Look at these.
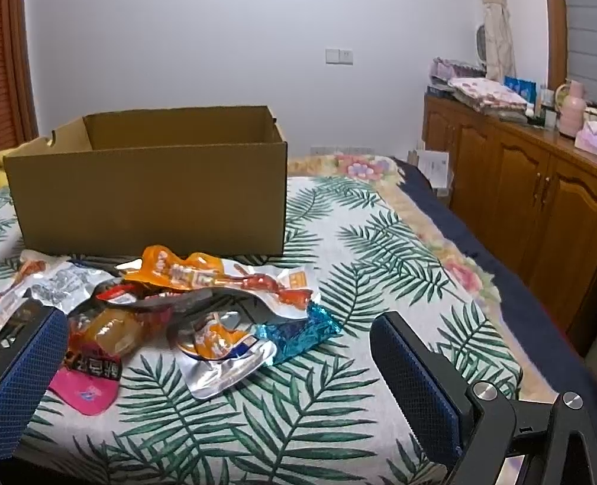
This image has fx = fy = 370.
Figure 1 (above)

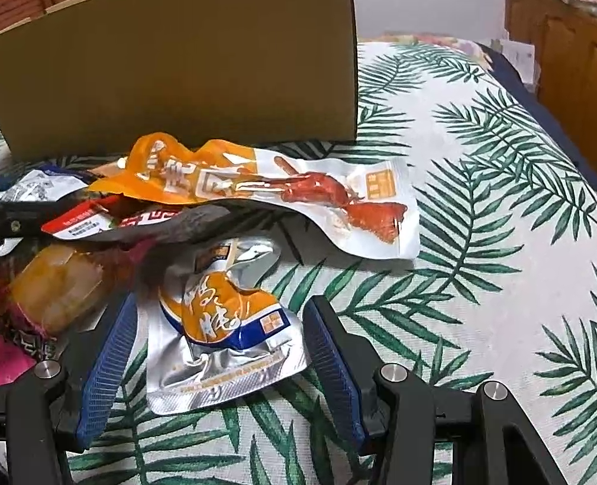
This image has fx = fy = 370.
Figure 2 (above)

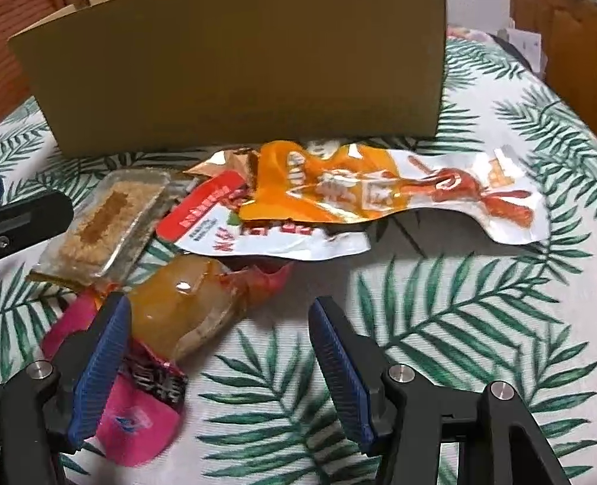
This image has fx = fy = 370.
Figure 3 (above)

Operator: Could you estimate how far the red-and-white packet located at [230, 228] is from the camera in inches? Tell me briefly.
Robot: Close to 6 inches.
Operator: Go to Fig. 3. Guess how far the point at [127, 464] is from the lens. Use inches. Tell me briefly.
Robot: Around 4 inches.
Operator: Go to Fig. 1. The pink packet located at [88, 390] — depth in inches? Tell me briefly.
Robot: Its depth is about 8 inches.
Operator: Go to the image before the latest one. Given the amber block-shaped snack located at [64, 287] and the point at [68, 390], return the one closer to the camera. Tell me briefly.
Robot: Pretty sure it's the point at [68, 390].
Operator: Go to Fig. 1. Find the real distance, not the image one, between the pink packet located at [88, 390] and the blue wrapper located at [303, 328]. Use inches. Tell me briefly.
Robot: I get 6 inches.
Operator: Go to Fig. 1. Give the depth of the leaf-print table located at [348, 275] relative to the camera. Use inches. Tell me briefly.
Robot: I'd estimate 15 inches.
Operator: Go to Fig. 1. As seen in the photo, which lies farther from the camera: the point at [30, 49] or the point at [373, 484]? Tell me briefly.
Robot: Looks like the point at [30, 49].
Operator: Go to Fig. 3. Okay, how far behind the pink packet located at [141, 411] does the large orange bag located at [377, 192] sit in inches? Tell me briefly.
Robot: About 2 inches.
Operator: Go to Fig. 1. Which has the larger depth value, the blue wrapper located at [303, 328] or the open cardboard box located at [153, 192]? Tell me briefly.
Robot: Farther: the open cardboard box
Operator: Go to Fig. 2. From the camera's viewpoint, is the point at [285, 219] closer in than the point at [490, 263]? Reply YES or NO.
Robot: NO.
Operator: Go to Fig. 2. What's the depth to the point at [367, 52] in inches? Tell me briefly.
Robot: Close to 15 inches.
